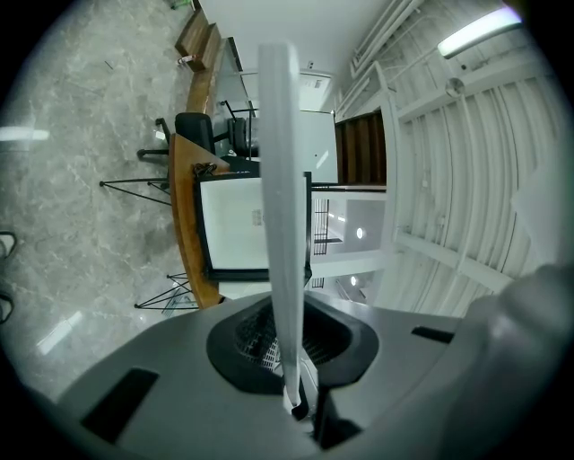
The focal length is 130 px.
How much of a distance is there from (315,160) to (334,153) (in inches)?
13.59

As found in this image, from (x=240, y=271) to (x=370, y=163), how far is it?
2.451 meters

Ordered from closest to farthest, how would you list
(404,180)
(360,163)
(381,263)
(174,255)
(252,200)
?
(252,200) → (174,255) → (404,180) → (381,263) → (360,163)

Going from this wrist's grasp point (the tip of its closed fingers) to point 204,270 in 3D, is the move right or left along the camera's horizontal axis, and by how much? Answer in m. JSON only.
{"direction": "left", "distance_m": 0.375}

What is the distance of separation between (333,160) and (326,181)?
358mm

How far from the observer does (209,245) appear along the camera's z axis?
51.6cm

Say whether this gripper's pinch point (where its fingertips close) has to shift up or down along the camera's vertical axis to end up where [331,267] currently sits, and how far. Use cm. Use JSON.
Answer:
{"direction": "down", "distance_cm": 43.1}

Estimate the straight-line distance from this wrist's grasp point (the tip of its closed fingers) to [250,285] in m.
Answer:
0.504

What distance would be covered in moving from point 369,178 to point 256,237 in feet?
7.148

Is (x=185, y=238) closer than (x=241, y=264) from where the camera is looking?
Yes

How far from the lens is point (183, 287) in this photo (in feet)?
3.319

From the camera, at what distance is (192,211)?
18.22 inches

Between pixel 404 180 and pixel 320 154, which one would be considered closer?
pixel 404 180

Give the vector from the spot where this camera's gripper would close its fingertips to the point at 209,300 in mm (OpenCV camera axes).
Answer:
(-373, 282, 426)

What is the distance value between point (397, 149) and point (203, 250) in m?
2.205

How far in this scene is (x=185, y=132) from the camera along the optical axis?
0.635 meters

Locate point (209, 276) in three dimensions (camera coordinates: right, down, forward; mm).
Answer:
(-336, 205, 516)

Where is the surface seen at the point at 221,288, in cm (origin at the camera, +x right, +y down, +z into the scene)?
(-29.1, 26.3, 52.6)

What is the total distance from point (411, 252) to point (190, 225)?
7.856ft

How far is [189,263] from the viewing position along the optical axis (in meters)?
0.436

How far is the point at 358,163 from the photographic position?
207.2 cm

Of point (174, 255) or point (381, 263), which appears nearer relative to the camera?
point (174, 255)

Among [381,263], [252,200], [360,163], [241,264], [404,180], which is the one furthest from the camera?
[360,163]

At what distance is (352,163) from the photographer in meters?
2.119

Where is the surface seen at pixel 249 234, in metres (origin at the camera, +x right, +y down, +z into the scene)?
(-0.210, 0.036, 0.727)

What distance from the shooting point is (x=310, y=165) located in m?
1.956

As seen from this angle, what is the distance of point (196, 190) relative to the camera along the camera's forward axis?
0.455m
